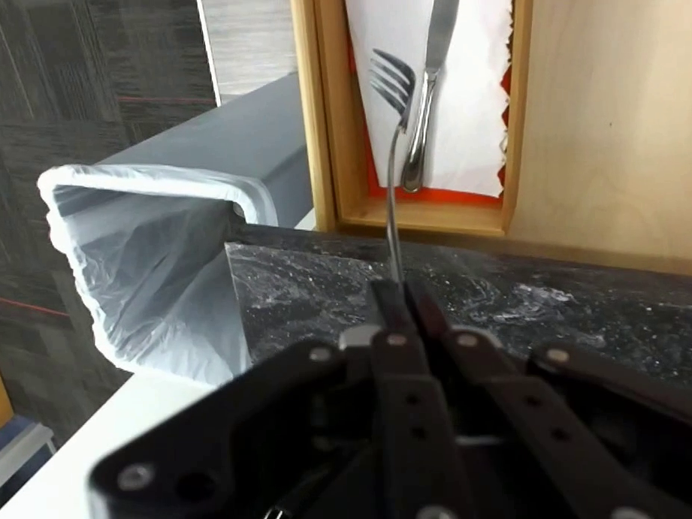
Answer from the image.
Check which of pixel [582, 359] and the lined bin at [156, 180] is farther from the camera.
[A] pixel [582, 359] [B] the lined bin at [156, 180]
B

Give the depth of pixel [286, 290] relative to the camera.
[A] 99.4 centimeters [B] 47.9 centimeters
B

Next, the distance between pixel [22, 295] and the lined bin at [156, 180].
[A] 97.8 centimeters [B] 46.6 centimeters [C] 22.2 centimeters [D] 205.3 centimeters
D

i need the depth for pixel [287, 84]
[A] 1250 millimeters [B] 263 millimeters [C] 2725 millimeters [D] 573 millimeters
A

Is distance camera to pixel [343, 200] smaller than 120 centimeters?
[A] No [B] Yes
B

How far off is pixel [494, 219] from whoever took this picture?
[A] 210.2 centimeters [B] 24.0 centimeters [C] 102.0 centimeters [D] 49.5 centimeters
D

